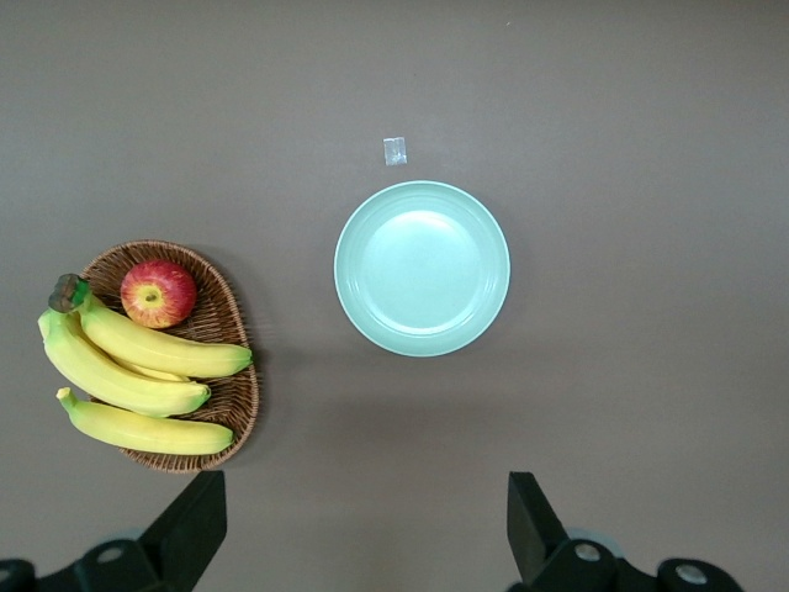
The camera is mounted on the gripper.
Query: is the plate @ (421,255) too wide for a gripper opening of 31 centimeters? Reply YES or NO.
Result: NO.
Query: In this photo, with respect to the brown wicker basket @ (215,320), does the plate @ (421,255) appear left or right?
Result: Right.
